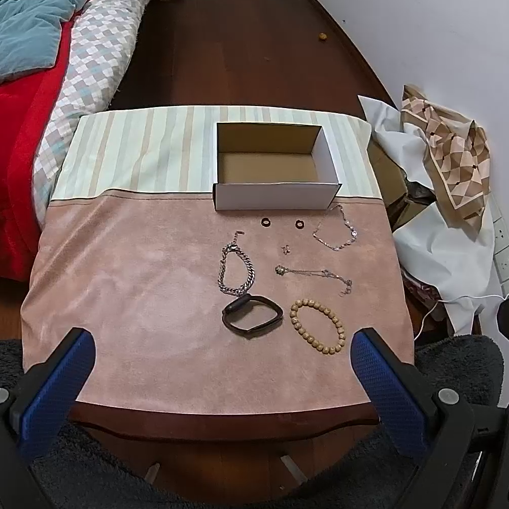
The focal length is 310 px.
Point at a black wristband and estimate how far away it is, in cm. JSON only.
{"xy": [245, 298], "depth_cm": 40.0}
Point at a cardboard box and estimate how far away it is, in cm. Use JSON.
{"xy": [268, 165], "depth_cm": 51.2}
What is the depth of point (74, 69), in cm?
61.0
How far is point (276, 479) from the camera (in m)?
0.656
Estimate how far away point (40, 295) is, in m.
0.404
